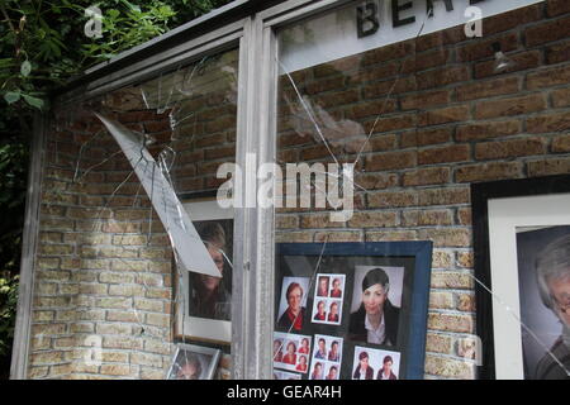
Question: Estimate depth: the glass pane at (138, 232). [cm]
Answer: Looks like 229 centimetres.

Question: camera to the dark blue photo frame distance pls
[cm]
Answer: Approximately 195 centimetres.

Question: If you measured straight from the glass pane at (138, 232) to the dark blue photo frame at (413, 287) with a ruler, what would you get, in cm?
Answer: 93 centimetres or so.

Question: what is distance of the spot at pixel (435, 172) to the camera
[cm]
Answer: About 199 centimetres from the camera.

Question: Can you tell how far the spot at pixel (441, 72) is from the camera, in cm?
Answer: It's roughly 198 centimetres from the lens.

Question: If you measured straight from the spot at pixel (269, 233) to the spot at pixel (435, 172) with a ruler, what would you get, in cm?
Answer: Just about 54 centimetres.

